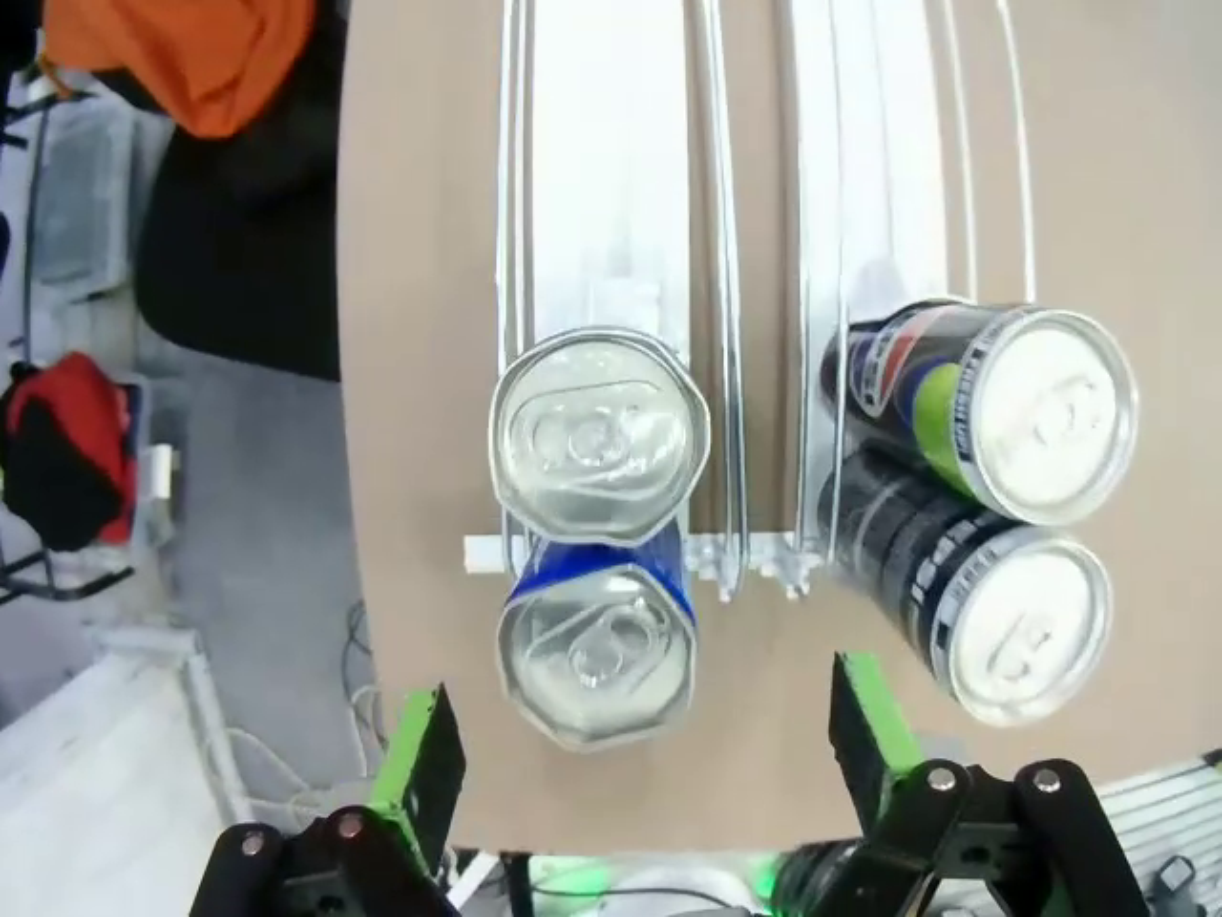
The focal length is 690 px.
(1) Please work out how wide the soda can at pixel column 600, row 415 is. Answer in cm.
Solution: Close to 5.0 centimeters.
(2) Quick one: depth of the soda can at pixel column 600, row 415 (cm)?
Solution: It's roughly 15.3 centimeters from the lens.
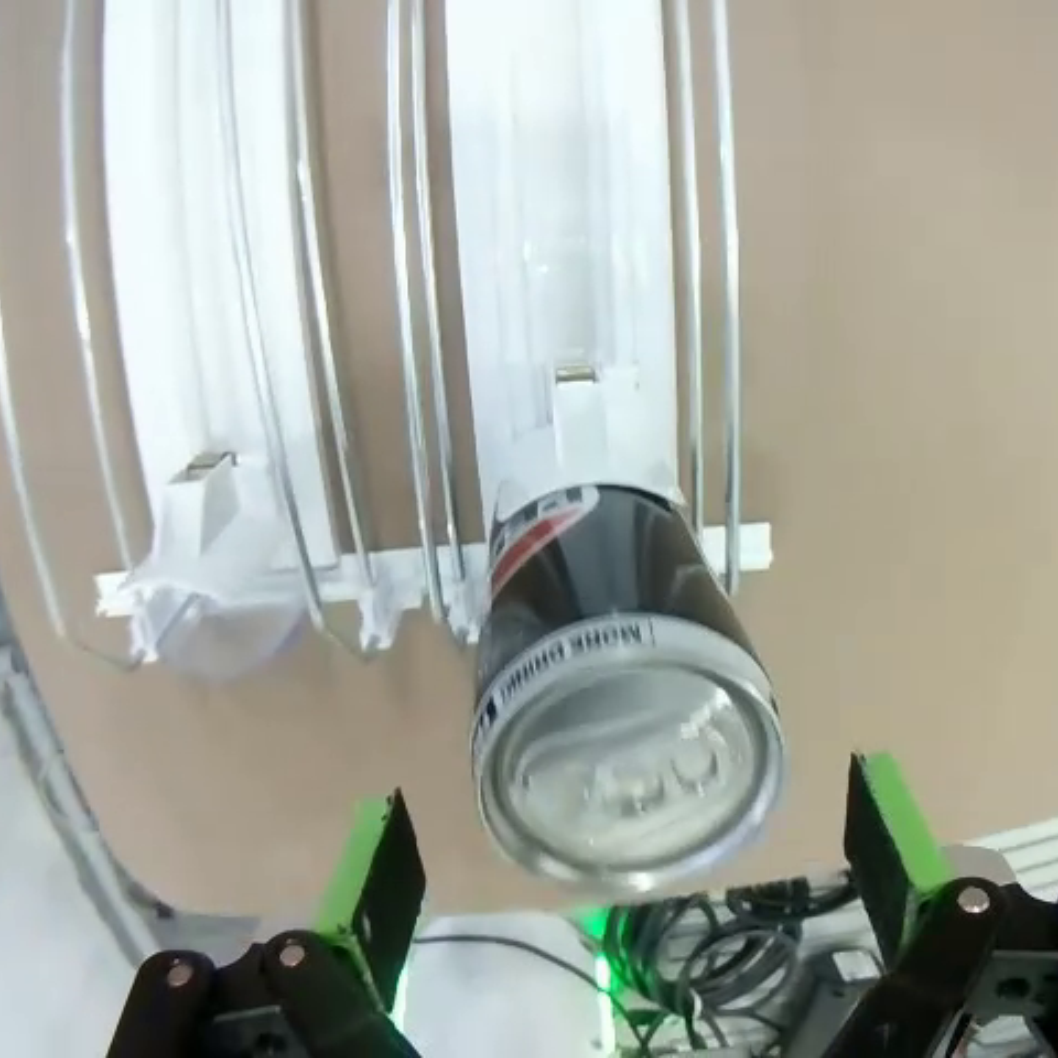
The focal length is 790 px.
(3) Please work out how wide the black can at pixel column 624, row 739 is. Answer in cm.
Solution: Close to 5.0 centimeters.
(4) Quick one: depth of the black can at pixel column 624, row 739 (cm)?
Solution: It's roughly 13.0 centimeters from the lens.
